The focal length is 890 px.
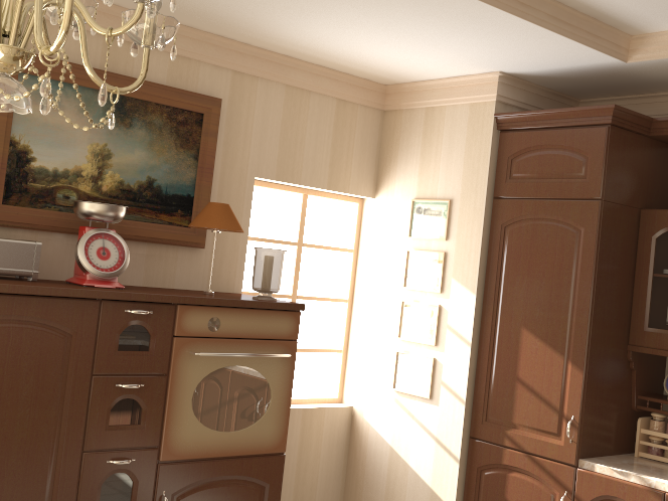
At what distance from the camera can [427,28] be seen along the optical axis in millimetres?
3511

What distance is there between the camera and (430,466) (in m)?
4.25

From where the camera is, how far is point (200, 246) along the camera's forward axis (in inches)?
160

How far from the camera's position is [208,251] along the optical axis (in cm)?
412

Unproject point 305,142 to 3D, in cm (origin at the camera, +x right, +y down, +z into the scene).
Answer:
(-14, -54, 443)

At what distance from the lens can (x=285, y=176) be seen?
4362 millimetres

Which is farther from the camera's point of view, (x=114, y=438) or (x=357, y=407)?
(x=357, y=407)

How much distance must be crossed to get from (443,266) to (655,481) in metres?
1.41

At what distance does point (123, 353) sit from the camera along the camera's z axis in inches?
132

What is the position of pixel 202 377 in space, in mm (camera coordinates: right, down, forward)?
(-514, 500, 3572)

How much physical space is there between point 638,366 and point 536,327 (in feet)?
1.59

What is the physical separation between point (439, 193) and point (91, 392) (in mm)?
1923

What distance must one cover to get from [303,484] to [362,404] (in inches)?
19.5

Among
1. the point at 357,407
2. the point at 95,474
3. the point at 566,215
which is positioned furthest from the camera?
the point at 357,407

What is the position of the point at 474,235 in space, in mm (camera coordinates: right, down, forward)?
(660, -68, 4158)

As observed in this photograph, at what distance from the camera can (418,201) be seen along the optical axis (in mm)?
4469

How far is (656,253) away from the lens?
378 cm

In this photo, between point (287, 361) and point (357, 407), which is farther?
point (357, 407)

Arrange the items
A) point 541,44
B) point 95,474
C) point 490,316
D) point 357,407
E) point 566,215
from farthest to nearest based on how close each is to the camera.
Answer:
point 357,407 → point 490,316 → point 566,215 → point 541,44 → point 95,474

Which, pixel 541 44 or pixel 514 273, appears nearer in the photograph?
pixel 541 44

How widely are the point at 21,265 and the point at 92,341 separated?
0.40 m

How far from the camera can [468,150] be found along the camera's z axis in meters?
4.24

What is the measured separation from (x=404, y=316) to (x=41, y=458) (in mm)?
1906
